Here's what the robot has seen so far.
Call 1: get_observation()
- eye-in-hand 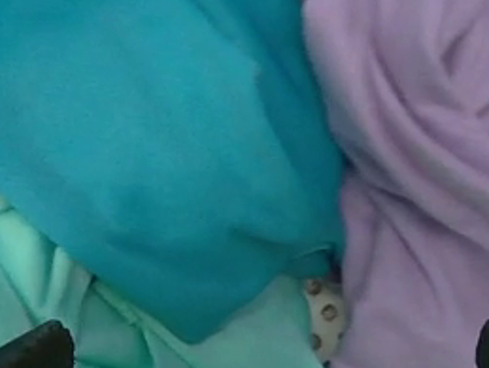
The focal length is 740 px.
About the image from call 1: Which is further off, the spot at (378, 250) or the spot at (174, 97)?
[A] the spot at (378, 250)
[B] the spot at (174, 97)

[A]

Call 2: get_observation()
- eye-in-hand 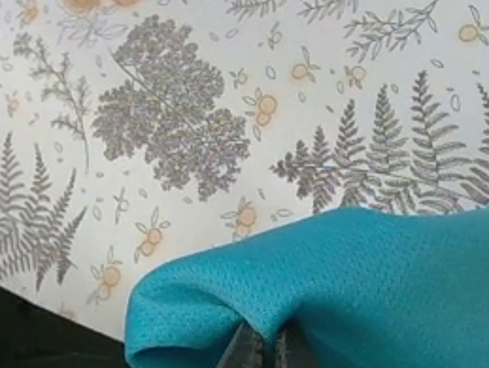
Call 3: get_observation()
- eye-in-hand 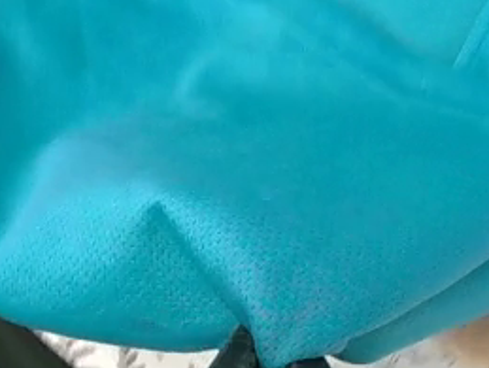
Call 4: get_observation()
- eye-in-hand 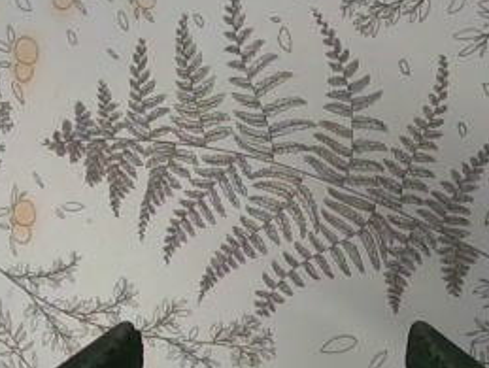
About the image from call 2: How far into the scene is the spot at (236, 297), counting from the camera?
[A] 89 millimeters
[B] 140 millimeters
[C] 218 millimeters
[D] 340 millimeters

[B]

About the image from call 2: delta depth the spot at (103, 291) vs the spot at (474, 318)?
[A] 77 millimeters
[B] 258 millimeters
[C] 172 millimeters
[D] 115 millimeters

[B]

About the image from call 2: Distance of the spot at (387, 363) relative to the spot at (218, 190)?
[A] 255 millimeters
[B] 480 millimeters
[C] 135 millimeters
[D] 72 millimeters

[A]

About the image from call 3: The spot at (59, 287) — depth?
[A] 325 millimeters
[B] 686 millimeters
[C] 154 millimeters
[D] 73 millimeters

[C]

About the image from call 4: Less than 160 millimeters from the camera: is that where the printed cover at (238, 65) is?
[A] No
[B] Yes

[A]

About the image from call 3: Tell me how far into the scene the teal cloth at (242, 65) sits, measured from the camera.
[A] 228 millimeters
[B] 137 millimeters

[A]

